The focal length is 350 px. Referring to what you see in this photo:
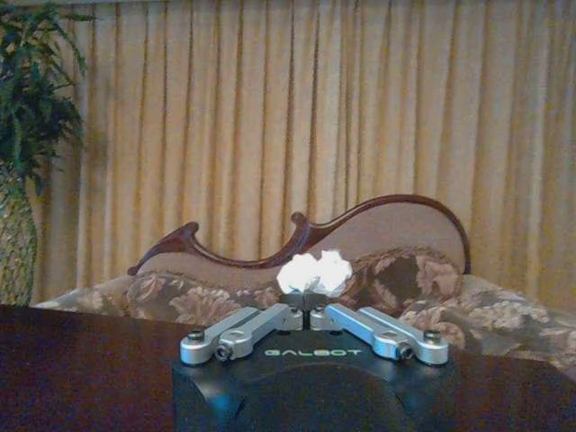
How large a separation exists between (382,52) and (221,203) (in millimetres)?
1396

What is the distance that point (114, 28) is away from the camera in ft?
7.971

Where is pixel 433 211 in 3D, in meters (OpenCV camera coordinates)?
(0.696, -0.030, 1.641)

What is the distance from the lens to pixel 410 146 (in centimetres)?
216.1

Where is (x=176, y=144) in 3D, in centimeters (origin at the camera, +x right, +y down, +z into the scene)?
(-73.0, -50.3, 239.7)

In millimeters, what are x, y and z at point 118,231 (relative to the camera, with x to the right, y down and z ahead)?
(-1177, 96, 2495)

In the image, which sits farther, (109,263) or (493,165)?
(109,263)

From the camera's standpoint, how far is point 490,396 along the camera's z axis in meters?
0.409

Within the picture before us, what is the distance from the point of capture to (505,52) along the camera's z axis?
207.2 cm

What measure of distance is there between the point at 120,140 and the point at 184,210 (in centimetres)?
67.1

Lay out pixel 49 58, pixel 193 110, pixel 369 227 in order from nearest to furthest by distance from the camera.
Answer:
1. pixel 369 227
2. pixel 49 58
3. pixel 193 110

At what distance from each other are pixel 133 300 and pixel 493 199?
205.4 centimetres

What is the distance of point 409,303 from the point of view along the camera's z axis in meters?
1.362

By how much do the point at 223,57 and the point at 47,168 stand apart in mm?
1487

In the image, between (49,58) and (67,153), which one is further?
(67,153)

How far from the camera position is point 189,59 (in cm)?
235.8

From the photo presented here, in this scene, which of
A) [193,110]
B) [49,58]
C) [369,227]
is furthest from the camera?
[193,110]

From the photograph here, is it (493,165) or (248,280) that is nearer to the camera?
(248,280)

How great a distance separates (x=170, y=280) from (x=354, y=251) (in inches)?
33.35

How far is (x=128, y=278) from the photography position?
1.799m

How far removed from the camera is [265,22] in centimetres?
226.5

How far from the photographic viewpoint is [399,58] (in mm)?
2173

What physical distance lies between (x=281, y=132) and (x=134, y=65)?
114.5cm
